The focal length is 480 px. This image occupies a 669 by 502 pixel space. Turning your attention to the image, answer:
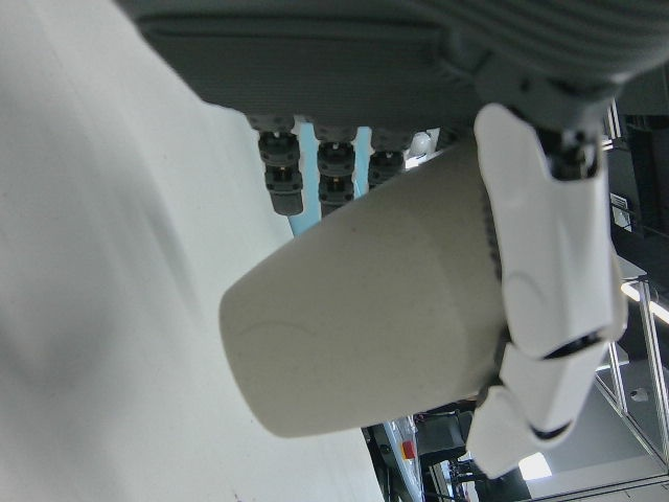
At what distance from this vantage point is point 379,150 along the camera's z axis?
0.608 ft

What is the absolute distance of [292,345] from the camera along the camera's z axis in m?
0.120

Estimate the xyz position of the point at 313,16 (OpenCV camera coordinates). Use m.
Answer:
(-0.004, -0.036, 0.074)

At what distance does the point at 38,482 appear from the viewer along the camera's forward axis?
15.5 centimetres

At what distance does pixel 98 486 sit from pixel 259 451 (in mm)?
150

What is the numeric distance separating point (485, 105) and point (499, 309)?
47 mm

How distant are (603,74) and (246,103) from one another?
60 mm

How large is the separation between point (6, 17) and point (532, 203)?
225 millimetres

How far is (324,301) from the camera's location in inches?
4.61

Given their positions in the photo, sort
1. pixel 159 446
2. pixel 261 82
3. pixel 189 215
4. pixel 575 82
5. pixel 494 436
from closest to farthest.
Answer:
pixel 575 82
pixel 261 82
pixel 494 436
pixel 159 446
pixel 189 215

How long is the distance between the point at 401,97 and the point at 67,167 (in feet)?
0.579

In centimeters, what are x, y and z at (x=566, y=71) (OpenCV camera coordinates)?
(3.0, -2.3, 6.4)

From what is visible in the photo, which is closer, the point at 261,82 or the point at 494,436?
the point at 261,82

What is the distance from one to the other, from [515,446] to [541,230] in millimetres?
57

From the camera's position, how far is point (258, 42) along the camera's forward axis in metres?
0.079

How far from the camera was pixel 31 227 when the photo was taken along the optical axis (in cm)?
18.1

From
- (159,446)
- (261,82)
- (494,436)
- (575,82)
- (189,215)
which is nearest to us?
(575,82)

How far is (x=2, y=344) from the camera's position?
156mm

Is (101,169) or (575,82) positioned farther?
(101,169)

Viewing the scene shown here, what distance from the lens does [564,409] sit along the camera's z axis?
9.3 cm

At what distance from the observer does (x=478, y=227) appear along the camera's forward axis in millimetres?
108

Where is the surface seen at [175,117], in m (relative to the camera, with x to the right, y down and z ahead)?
(-0.110, -0.090, 0.329)
